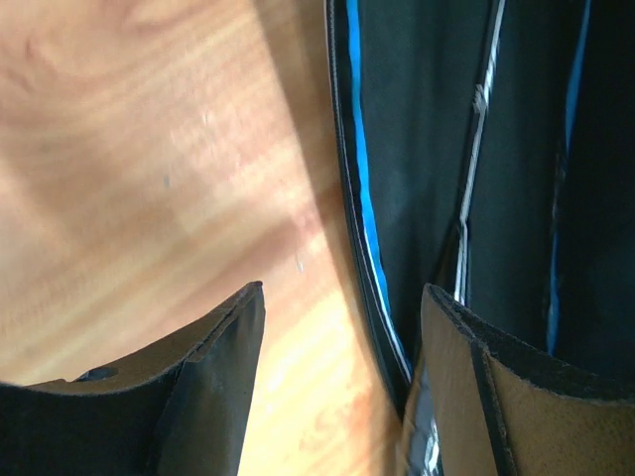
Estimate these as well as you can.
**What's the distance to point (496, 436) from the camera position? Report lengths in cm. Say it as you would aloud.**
Seven centimetres.

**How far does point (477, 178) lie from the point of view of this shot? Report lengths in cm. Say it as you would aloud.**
Twenty-one centimetres.

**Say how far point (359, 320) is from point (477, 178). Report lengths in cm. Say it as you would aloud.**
Nine centimetres.

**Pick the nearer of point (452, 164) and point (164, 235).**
Point (164, 235).

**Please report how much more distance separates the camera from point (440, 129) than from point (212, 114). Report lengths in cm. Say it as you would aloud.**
Four centimetres.

